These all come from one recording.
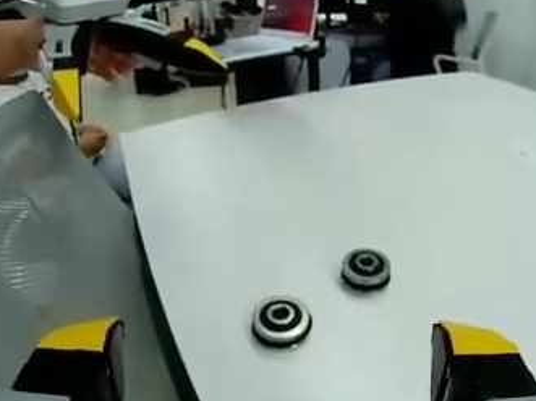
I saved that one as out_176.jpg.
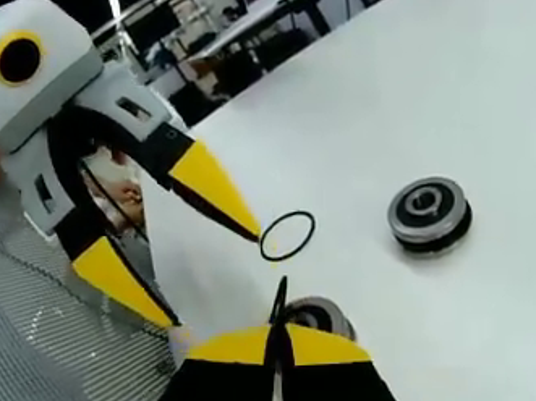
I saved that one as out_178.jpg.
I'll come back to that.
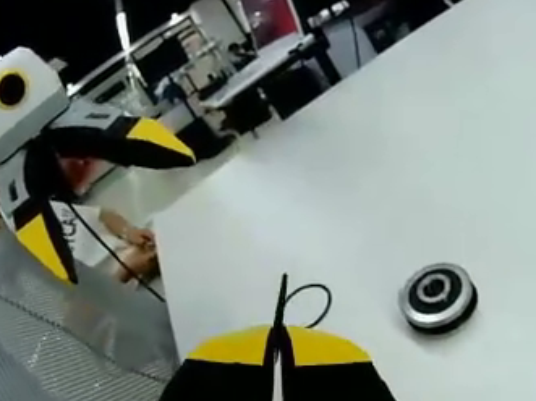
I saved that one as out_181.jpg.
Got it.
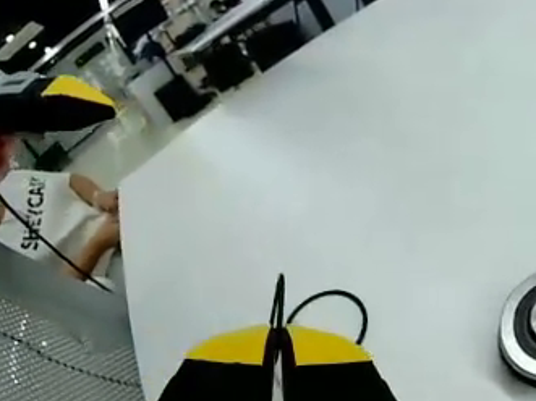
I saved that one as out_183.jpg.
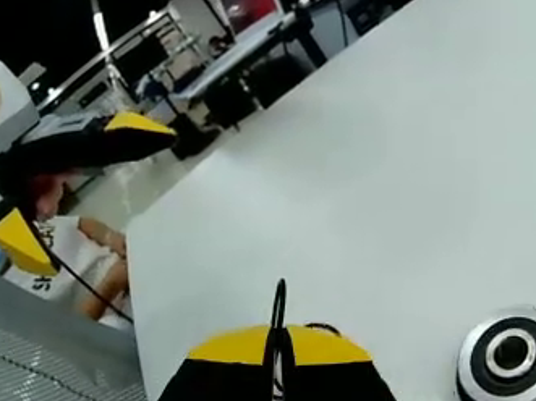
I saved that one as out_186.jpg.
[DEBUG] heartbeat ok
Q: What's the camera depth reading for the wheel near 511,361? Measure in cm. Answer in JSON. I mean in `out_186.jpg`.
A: {"value_cm": 8.8}
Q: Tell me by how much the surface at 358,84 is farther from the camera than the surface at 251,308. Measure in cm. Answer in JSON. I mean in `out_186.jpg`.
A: {"value_cm": 20.8}
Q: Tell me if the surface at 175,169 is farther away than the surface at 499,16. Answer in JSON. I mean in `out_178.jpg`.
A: {"value": false}
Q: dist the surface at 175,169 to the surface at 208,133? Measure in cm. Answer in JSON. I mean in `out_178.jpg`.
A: {"value_cm": 40.3}
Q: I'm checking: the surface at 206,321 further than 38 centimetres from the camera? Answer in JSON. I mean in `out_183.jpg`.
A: {"value": false}
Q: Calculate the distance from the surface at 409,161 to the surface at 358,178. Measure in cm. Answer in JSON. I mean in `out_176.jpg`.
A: {"value_cm": 10.2}
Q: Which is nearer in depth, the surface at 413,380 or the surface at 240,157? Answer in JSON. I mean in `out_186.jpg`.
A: {"value": "surface at 413,380"}
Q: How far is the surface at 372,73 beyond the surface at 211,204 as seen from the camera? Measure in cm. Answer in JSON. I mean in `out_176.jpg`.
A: {"value_cm": 169.3}
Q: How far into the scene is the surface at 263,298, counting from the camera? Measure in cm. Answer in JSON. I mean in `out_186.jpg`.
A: {"value_cm": 22.4}
